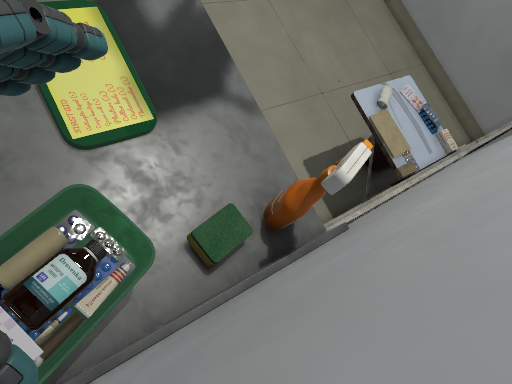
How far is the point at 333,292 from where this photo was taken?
0.841ft

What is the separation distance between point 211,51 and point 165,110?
0.613ft

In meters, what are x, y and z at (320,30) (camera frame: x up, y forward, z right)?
(0.908, 2.245, 0.362)

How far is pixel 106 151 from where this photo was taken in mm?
647

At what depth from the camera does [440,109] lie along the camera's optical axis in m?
2.499

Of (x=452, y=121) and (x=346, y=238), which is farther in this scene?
(x=452, y=121)

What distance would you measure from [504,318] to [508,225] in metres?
0.107

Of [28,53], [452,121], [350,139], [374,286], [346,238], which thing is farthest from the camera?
[452,121]

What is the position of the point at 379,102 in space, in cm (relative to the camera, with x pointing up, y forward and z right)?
(32.1, 143.3, 44.3)

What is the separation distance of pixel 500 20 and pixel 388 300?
8.458ft

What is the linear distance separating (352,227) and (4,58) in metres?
0.600

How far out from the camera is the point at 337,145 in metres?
1.979

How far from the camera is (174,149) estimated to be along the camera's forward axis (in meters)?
0.703

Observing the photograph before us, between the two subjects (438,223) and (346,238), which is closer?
(438,223)

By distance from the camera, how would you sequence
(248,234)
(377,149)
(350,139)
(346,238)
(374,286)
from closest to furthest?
(374,286), (346,238), (248,234), (377,149), (350,139)

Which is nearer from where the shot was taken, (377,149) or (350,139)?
(377,149)

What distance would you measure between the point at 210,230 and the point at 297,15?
6.216 ft

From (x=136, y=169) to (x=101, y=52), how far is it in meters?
0.354

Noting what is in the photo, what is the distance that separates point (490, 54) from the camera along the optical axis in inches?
89.74

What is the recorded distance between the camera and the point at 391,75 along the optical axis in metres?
2.395

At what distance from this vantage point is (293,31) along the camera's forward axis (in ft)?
7.016

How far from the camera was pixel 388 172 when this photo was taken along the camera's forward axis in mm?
2075

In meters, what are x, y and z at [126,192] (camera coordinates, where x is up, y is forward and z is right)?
(-0.001, 0.638, -0.207)
